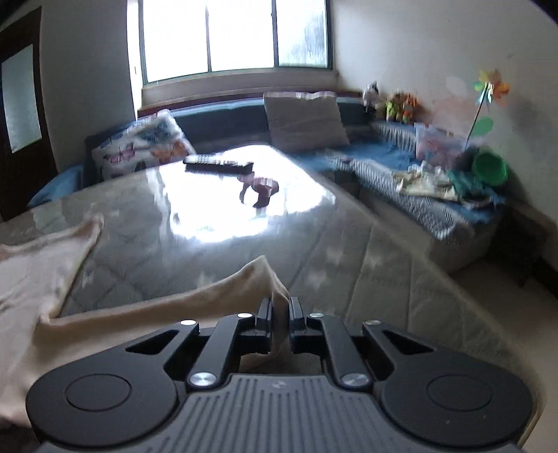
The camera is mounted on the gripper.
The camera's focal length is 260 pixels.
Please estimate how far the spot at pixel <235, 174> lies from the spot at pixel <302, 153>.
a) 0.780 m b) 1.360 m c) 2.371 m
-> b) 1.360 m
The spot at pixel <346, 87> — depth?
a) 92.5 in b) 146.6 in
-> a) 92.5 in
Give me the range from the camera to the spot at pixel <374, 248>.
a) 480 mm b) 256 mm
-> b) 256 mm
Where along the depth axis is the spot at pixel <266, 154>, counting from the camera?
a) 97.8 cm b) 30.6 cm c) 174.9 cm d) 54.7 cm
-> d) 54.7 cm
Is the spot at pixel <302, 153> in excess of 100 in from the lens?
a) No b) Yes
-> a) No
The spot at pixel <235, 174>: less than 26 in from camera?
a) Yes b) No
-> a) Yes
